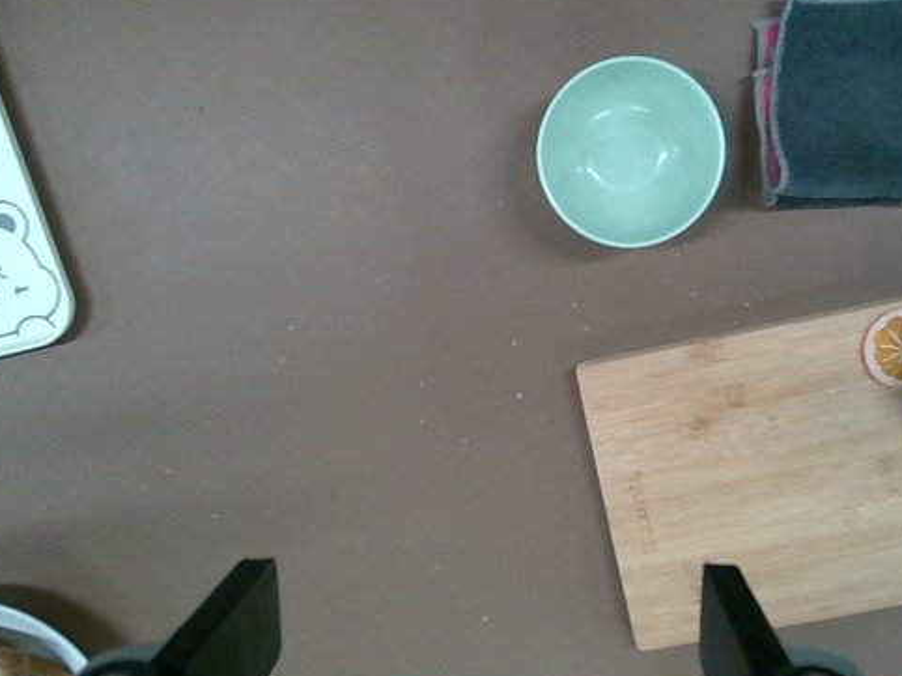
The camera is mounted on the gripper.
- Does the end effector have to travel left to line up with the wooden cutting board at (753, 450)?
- no
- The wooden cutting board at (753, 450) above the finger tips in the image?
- yes
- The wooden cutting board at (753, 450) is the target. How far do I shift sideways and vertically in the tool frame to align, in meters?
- right: 0.169 m, then down: 0.081 m
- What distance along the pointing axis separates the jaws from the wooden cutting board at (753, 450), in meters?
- approximately 0.362 m
